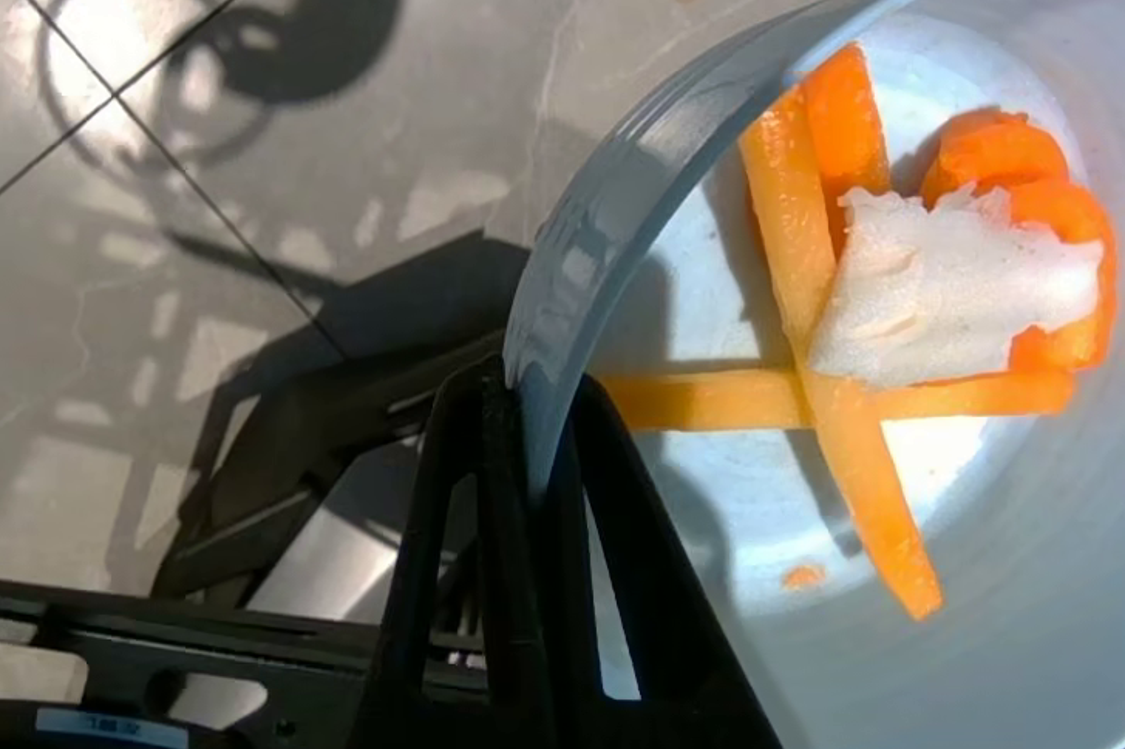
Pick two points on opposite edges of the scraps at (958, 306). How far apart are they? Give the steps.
Real size ~ 2.3 cm
Endpoints: (943, 380), (981, 194)
Size in the image = sqrt((981 - 943)**2 + (380 - 194)**2) = 190 px
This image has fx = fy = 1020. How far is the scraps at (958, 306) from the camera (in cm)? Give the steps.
Distance = focal length * real size / size in the image = 1020 * 2.3 / 190 = 12.3 cm
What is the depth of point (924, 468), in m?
0.155
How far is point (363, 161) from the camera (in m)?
0.708
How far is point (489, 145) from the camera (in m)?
0.720
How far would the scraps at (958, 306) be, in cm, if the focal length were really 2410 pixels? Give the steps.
Distance = focal length * real size / size in the image = 2410 * 2.3 / 190 = 29.2 cm
